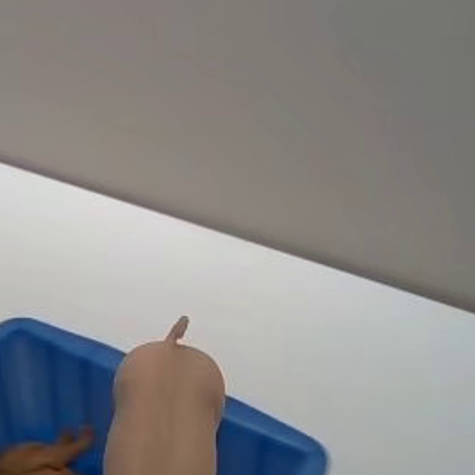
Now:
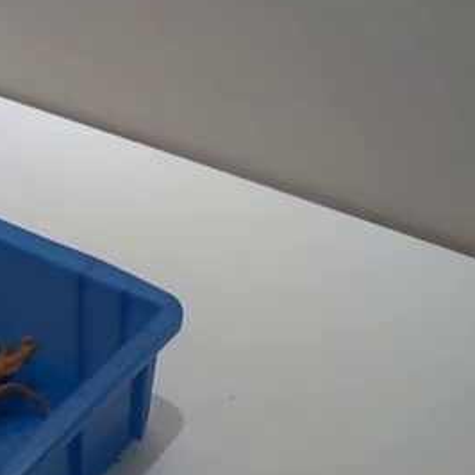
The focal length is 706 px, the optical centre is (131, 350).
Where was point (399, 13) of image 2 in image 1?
out of view
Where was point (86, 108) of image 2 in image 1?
[178, 202]
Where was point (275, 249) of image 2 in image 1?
[388, 353]
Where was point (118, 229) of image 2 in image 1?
[224, 336]
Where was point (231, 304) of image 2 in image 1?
[350, 418]
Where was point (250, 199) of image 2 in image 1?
[355, 297]
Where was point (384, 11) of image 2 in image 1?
out of view
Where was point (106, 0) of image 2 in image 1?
[200, 102]
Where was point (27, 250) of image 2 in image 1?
hidden
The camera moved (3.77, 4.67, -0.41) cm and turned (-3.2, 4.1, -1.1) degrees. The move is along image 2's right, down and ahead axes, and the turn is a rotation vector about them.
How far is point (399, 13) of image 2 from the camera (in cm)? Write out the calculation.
Match in image 1: out of view, so can't triangulate
Depth ≈ 42.8 cm
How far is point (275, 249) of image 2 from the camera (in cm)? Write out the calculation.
Match in image 1: (388, 353)
Lens distortion: small
Corrected for the turn = (388, 353) rotated by (3.2, -4.1, 1.1) degrees = (333, 318)
Shift in y = 318 − 249 = 69 px
Pixels from centre = 318 − 350 = -32 px
Depth = (focal length × move down − pixels from centre × move ahead) / shift = (706 × 4.67 − (-32) × (-0.41)) / 69 = (3297.02 − 13.12) / 69 = 3283.9 / 69 = 47.6 cm
